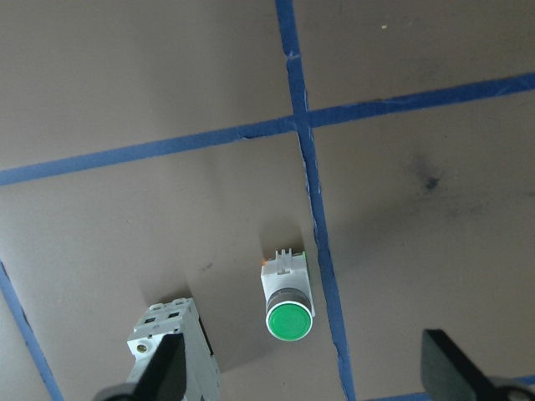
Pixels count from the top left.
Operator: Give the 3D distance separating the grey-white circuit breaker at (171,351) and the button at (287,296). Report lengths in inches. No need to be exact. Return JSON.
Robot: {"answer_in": 4}
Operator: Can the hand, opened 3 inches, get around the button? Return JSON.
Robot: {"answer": true}
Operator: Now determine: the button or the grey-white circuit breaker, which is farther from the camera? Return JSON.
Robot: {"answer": "button"}
